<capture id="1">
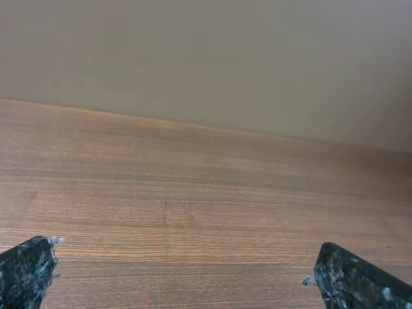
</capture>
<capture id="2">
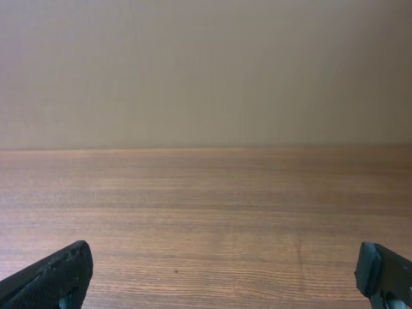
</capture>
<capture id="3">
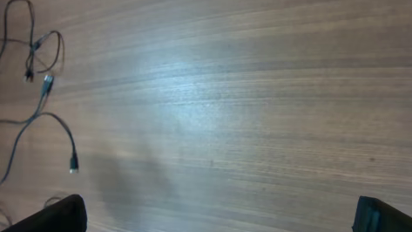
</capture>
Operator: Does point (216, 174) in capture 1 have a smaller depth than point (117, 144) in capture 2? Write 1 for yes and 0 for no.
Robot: 1
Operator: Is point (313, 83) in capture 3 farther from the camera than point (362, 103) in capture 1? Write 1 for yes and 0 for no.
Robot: 0
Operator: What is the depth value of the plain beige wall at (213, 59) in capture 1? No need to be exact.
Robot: 23 inches.
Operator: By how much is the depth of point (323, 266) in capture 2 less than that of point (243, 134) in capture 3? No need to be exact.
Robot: 5 inches.
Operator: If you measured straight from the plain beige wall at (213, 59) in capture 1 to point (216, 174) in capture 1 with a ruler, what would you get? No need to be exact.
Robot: 10 inches.
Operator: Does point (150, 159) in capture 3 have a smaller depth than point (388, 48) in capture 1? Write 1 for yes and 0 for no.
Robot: 1
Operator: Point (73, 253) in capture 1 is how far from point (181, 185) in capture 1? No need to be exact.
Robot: 7 inches.
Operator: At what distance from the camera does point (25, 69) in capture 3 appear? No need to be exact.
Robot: 27 inches.
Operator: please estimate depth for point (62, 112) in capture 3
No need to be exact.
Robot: 25 inches.
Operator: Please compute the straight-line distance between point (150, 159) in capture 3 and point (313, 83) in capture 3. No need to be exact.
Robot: 12 inches.
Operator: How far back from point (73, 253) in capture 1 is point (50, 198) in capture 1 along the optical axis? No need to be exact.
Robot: 2 inches.
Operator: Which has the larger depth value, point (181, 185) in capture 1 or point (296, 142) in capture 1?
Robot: Point (296, 142) in capture 1.
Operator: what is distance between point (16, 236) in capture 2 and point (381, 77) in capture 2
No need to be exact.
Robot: 27 inches.
